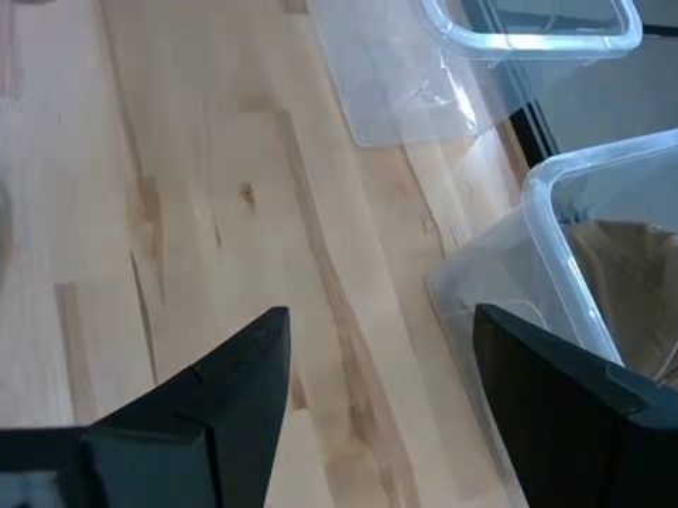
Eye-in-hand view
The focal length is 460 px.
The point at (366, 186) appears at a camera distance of 14.7 inches.
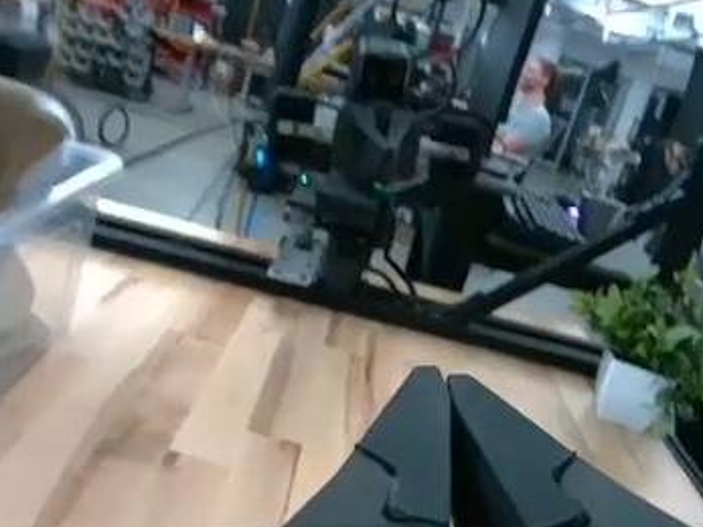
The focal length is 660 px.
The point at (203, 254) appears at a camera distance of 27.4 inches.
